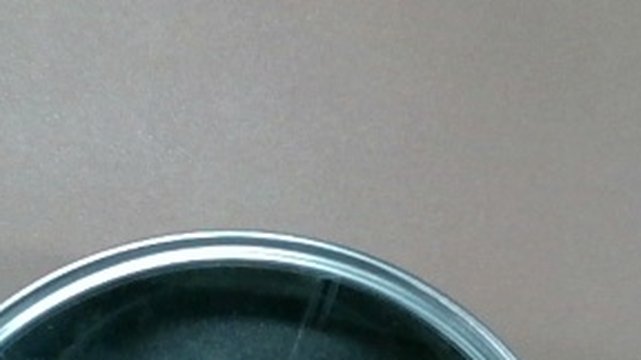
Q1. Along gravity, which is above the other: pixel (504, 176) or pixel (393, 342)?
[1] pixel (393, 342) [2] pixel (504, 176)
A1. 1

